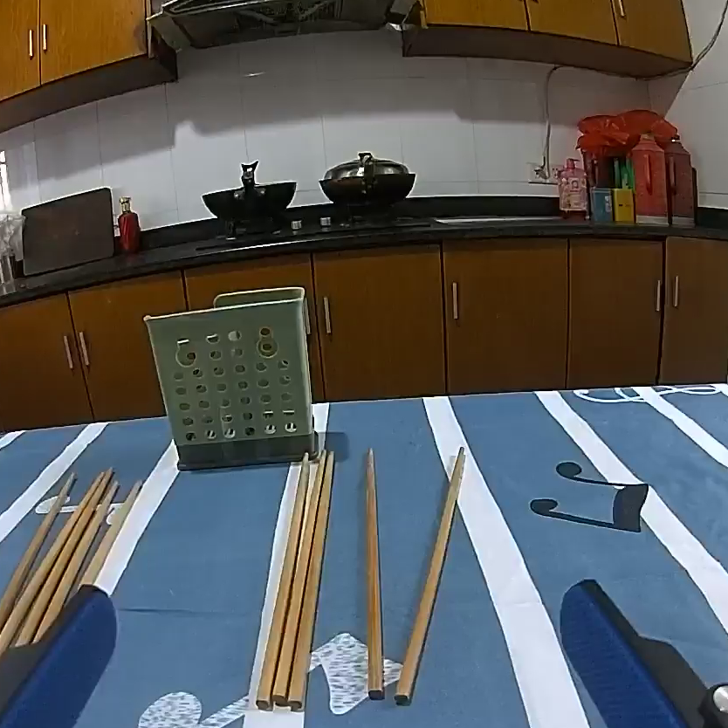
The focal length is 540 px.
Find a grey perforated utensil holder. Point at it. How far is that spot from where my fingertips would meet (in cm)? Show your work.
Where the fingertips would meet: at (345, 589), depth ≈ 12.9 cm
Grey perforated utensil holder: at (234, 361), depth ≈ 43.4 cm
Forward = object depth − fingertip depth = 43.4 − 12.9 = 30.5 cm
Right of the fingertips ≈ -8.9 cm
Down from the fingertips ≈ -10.2 cm
Total distance = √(forward² + right² + down²) = √(30.5² + (-8.9)² + (-10.2)²) = 33.4 cm
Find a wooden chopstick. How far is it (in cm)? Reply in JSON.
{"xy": [447, 511], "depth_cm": 37.1}
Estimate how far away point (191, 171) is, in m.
1.834
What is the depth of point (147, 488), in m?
0.448
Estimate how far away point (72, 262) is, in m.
1.872
